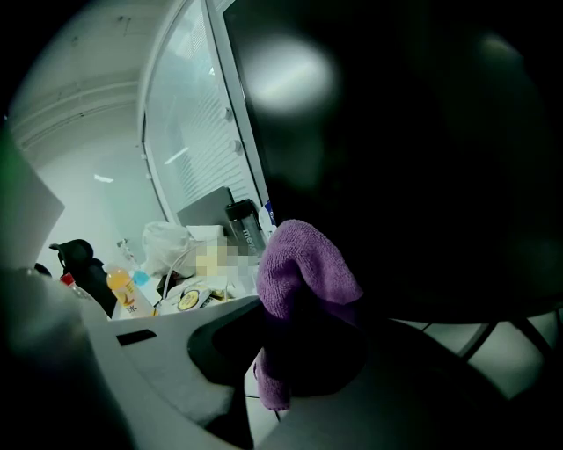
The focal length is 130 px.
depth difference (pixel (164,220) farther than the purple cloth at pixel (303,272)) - 158 cm
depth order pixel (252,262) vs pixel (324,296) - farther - pixel (252,262)
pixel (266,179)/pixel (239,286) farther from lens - pixel (239,286)
